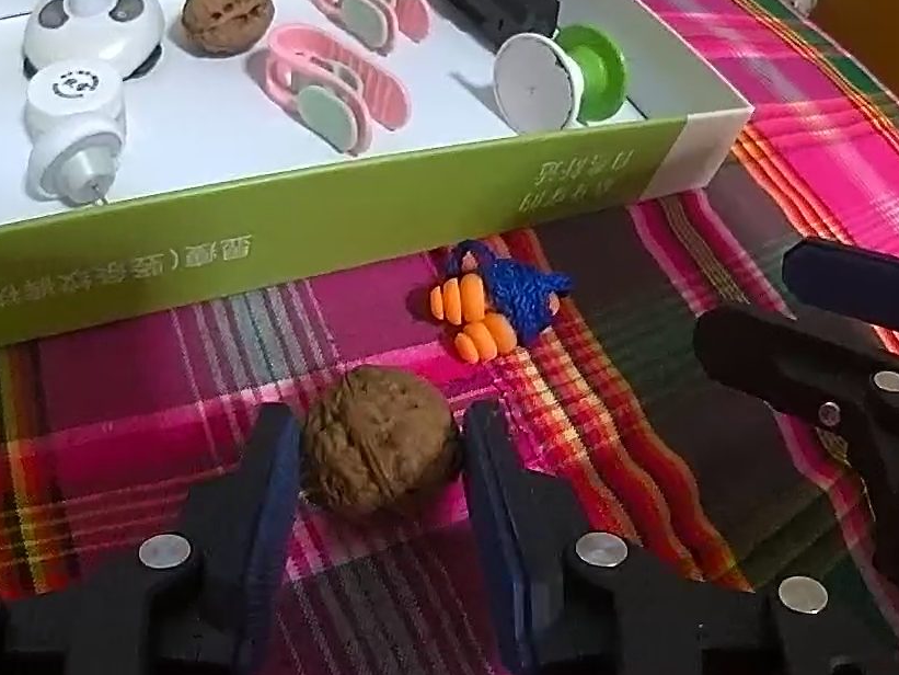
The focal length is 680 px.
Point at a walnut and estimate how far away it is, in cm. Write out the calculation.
Position in the image: (381, 436)
Endpoints: (381, 367), (381, 510)
Size in pixels = 510 − 367 = 143 px
Real size ≈ 2.5 cm
Distance = focal length × real size / size in pixels = 680 × 2.5 / 143 = 11.9 cm
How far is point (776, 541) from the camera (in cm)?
13.0
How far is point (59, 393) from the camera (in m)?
0.128
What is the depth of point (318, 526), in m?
0.121
